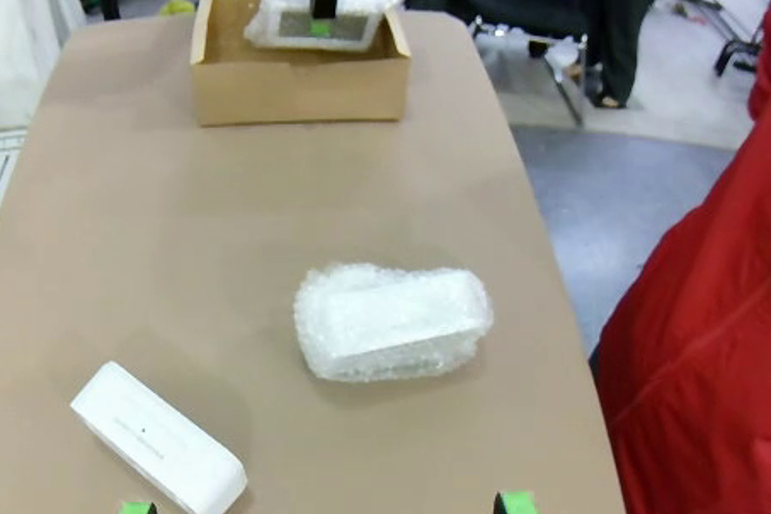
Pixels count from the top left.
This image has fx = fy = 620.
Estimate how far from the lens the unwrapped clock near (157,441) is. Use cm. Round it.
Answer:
approx. 42 cm
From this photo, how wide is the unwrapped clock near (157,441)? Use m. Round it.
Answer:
approx. 0.05 m
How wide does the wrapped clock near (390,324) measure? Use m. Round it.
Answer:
approx. 0.09 m
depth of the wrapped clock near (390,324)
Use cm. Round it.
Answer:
approx. 46 cm
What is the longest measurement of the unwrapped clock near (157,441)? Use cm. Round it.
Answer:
approx. 14 cm
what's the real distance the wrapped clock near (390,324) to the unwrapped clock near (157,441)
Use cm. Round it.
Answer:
approx. 19 cm
